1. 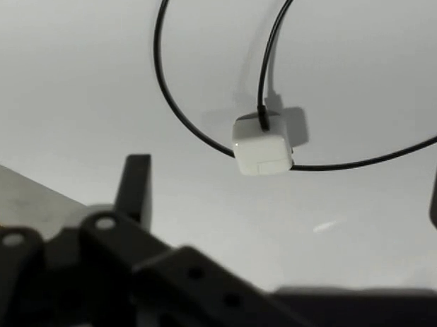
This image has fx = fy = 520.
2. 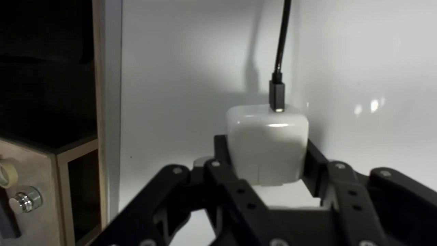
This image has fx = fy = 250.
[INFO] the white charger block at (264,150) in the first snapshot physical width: 0.046 meters
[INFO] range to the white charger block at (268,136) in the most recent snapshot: 0.145 meters
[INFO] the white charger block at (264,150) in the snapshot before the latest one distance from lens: 0.427 meters
